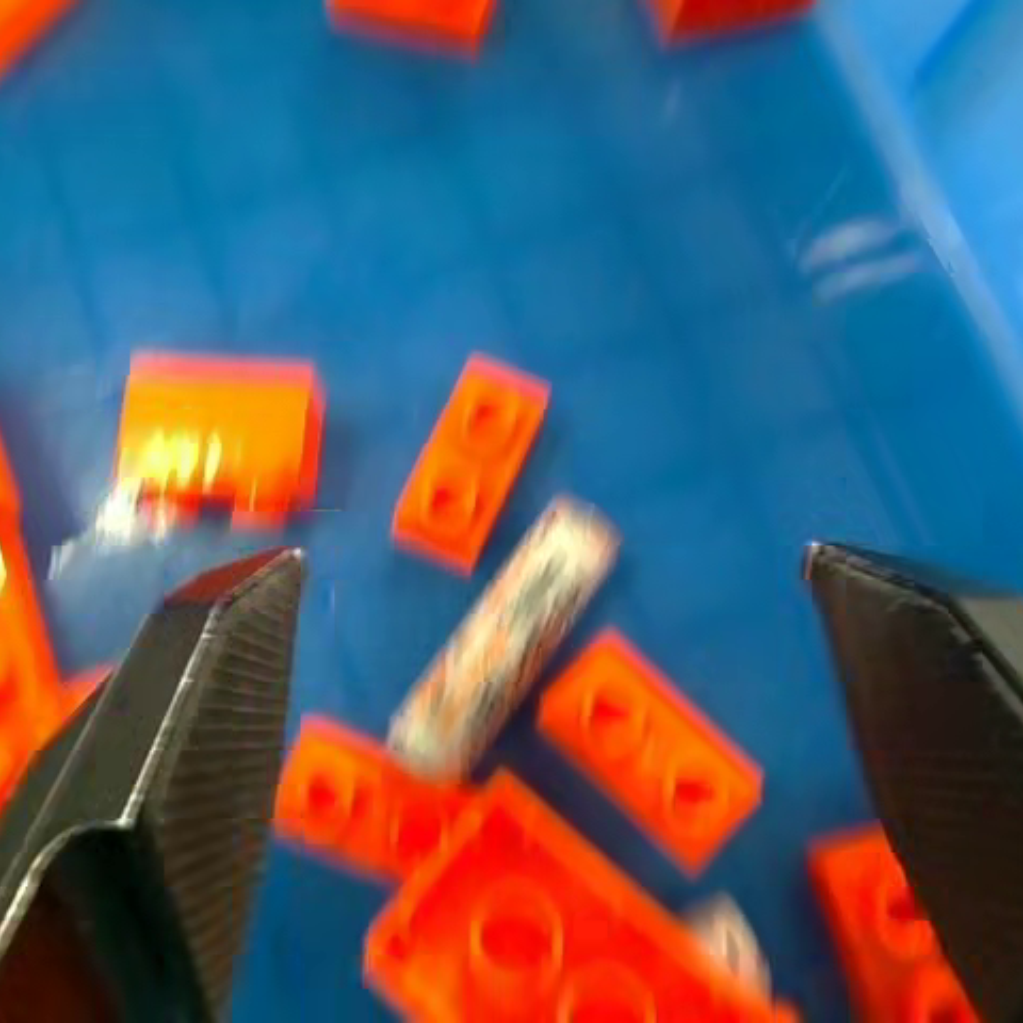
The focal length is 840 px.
Prompt: To guide a person at the camera from the battery @ <448, 719> to the orange brick @ <614, 715>, do I say go left or right?
Response: right

Prompt: If the orange brick @ <614, 715> were packed so it is in the same image column as the battery @ <448, 719>, would that mean pushing it right?
Response: no

